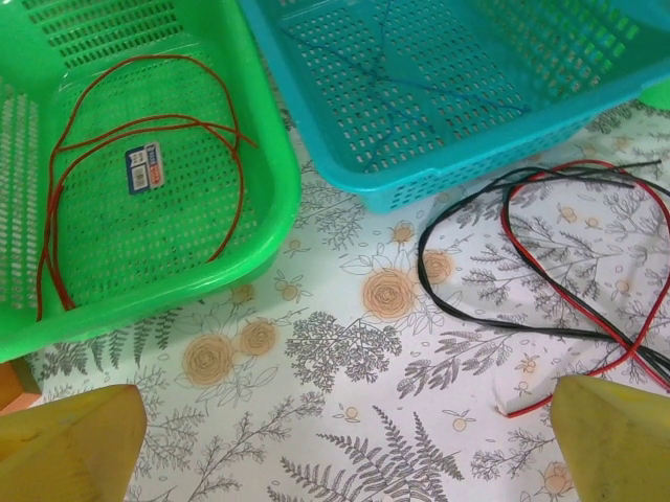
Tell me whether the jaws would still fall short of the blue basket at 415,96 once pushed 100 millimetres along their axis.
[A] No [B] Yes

B

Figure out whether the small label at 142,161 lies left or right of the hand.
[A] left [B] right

A

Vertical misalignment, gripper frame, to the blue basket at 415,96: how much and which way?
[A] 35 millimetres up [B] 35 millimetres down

A

